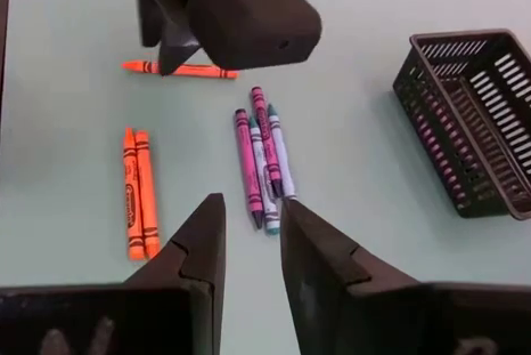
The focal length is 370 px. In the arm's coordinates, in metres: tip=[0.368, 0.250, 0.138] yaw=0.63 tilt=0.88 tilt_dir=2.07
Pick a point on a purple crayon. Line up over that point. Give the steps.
Purple crayon: at (253, 195)
Going straight down, the gripper lands at: (205, 284)
Offset right in the picture: about 0.030 m
Offset up in the picture: about 0.057 m
Picture right, in the arm's axes = (cos(yaw), sin(yaw)) = (cos(0.63), sin(0.63)) = (0.808, 0.589)
Picture up, in the arm's axes = (-sin(yaw), cos(yaw)) = (-0.589, 0.808)
Move = offset right * picture right + offset up * picture up = 0.030 * (0.808, 0.589) + 0.057 * (-0.589, 0.808) = (-0.009, 0.064) m
Goal = tip + move = (0.368, 0.250) + (-0.009, 0.064) = (0.359, 0.314) m
Distance to move = sqrt((-0.009)^2 + 0.064^2) = 0.065 m
Lined up before moving (within 0.02 m)? 0.065 >= 0.02, so no
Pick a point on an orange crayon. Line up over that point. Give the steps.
Orange crayon: at (141, 137)
Going straight down, the gripper lands at: (205, 284)
Offset right in the picture: about -0.047 m
Offset up in the picture: about 0.092 m
Picture right, in the arm's axes = (cos(yaw), sin(yaw)) = (cos(0.63), sin(0.63)) = (0.808, 0.589)
Picture up, in the arm's axes = (-sin(yaw), cos(yaw)) = (-0.589, 0.808)
Move = offset right * picture right + offset up * picture up = -0.047 * (0.808, 0.589) + 0.092 * (-0.589, 0.808) = (-0.092, 0.047) m
Goal = tip + move = (0.368, 0.250) + (-0.092, 0.047) = (0.276, 0.297) m
Distance to move = sqrt((-0.092)^2 + 0.047^2) = 0.103 m
Lined up before moving (within 0.02 m)? 0.103 >= 0.02, so no
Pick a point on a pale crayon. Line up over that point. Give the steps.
Pale crayon: at (260, 161)
Going straight down, the gripper lands at: (205, 284)
Offset right in the picture: about 0.037 m
Offset up in the picture: about 0.083 m
Picture right, in the arm's axes = (cos(yaw), sin(yaw)) = (cos(0.63), sin(0.63)) = (0.808, 0.589)
Picture up, in the arm's axes = (-sin(yaw), cos(yaw)) = (-0.589, 0.808)
Move = offset right * picture right + offset up * picture up = 0.037 * (0.808, 0.589) + 0.083 * (-0.589, 0.808) = (-0.019, 0.089) m
Goal = tip + move = (0.368, 0.250) + (-0.019, 0.089) = (0.349, 0.339) m
Distance to move = sqrt((-0.019)^2 + 0.089^2) = 0.091 m
Lined up before moving (within 0.02 m)? 0.091 >= 0.02, so no
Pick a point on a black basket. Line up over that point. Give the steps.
Black basket: at (496, 126)
Going straight down, the gripper lands at: (205, 284)
Offset right in the picture: about 0.259 m
Offset up in the picture: about 0.140 m
Picture right, in the arm's axes = (cos(yaw), sin(yaw)) = (cos(0.63), sin(0.63)) = (0.808, 0.589)
Picture up, in the arm's axes = (-sin(yaw), cos(yaw)) = (-0.589, 0.808)
Move = offset right * picture right + offset up * picture up = 0.259 * (0.808, 0.589) + 0.140 * (-0.589, 0.808) = (0.127, 0.266) m
Goal = tip + move = (0.368, 0.250) + (0.127, 0.266) = (0.495, 0.516) m
Distance to move = sqrt(0.127^2 + 0.266^2) = 0.295 m
Lined up before moving (within 0.02 m)? 0.295 >= 0.02, so no
